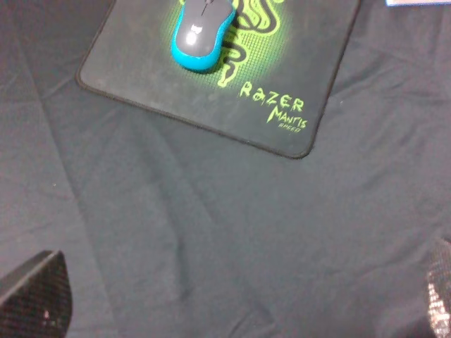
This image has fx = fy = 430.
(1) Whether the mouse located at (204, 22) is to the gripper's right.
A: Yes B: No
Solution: B
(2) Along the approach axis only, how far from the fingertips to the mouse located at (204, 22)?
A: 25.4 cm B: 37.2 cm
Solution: B
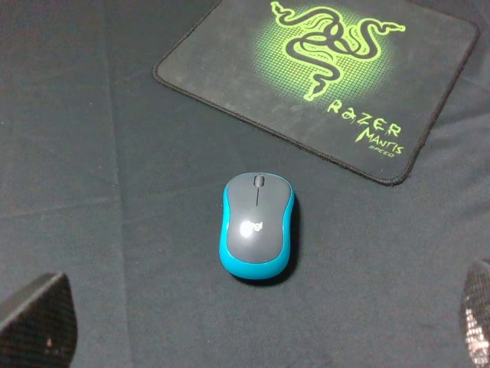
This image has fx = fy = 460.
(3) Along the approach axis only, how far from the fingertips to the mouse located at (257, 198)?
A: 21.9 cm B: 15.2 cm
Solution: A
